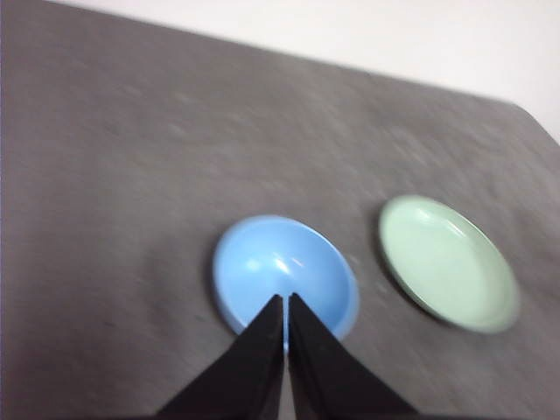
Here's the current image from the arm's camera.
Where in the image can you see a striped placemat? I can't tell, because I don't see any striped placemat.
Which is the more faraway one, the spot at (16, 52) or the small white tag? The camera can't see the small white tag from here.
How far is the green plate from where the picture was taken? I'd say 536 millimeters.
